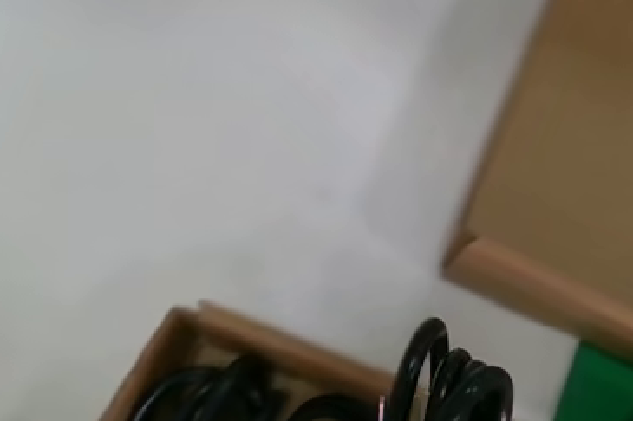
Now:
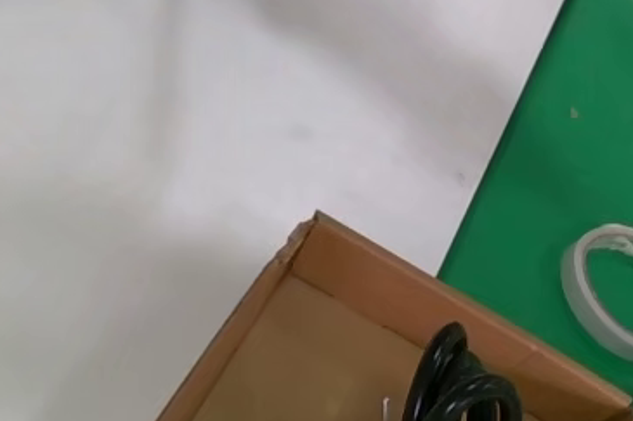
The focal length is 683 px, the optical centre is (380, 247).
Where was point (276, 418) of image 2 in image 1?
[600, 45]
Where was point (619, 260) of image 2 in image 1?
out of view
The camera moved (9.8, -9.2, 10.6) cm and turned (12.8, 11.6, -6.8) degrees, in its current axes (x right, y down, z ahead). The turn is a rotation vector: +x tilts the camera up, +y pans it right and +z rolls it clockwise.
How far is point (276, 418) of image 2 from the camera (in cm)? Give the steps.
In image 1: (600, 45)
Lens distortion: small
Without the rotation = (600, 45) rotated by (-12.8, -11.6, 6.8) degrees = (461, 226)
Shift in y = 226 − 418 = -192 px
Pixels from centre = 226 − 247 = -21 px
Depth = (focal length × move down − pixels from centre × move ahead) ÷ shift = (683 × (-9.2) − (-21) × 10.6) ÷ (-192) = (-6283.6 − (-222.6)) ÷ (-192) = -6061 ÷ (-192) = 31.6 cm
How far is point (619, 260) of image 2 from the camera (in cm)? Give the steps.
In image 1: out of view, so can't triangulate
Estimated depth ≈ 44.6 cm
